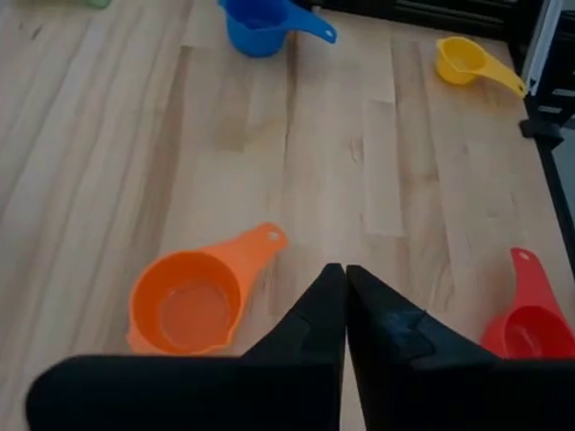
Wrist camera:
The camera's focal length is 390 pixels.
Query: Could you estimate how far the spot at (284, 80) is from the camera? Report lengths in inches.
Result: 19.3in
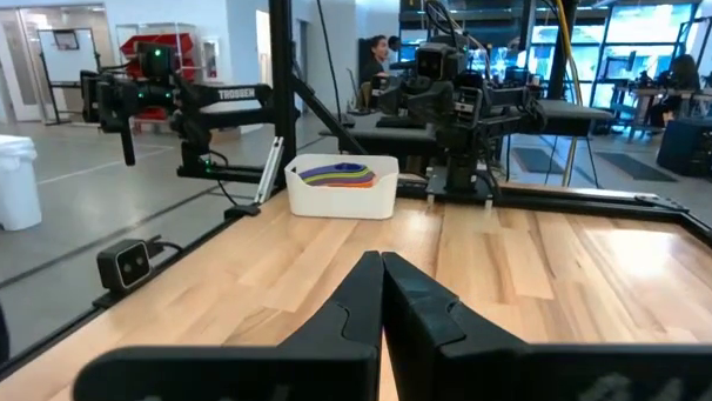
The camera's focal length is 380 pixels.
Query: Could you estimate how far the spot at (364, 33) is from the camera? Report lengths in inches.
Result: 192.6in
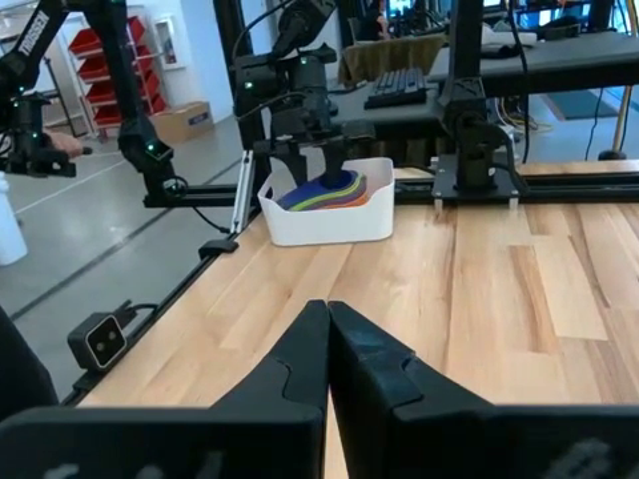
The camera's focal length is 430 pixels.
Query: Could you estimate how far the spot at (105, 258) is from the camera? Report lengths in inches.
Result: 101.2in
